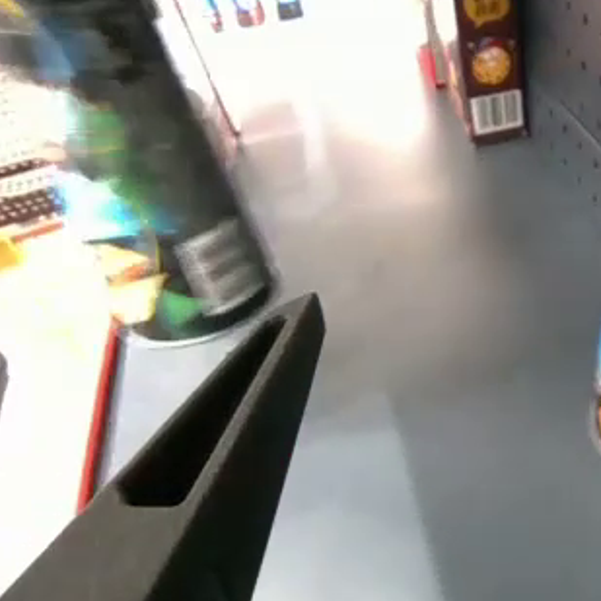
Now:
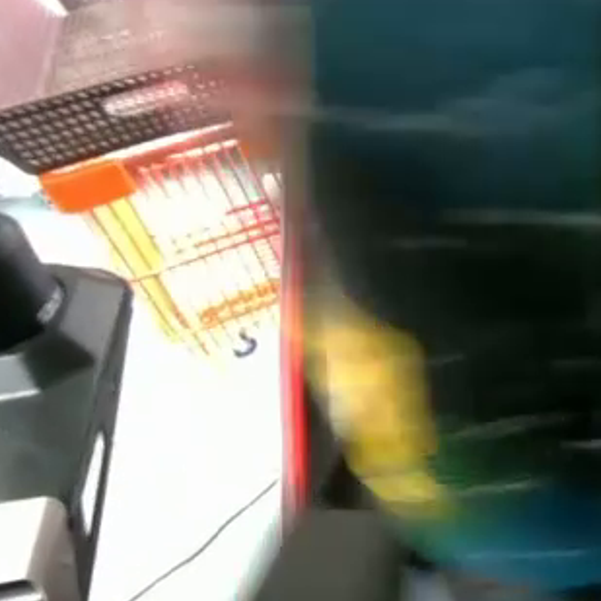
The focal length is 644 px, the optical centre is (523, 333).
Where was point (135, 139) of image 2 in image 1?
[21, 216]
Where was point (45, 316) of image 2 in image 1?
out of view
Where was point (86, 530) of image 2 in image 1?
out of view
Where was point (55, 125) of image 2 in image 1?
out of view
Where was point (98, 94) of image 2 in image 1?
out of view
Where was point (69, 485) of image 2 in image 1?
out of view
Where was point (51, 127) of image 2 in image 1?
out of view
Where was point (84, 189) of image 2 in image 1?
out of view
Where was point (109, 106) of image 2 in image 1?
out of view
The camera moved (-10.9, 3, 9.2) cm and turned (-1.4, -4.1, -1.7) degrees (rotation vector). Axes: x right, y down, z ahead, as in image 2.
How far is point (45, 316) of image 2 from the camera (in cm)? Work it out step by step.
Same point in image 1: out of view, so can't triangulate
Depth by eye: about 44.2 cm
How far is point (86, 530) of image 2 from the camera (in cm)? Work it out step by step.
Same point in image 1: out of view, so can't triangulate
Depth by eye: about 37.2 cm
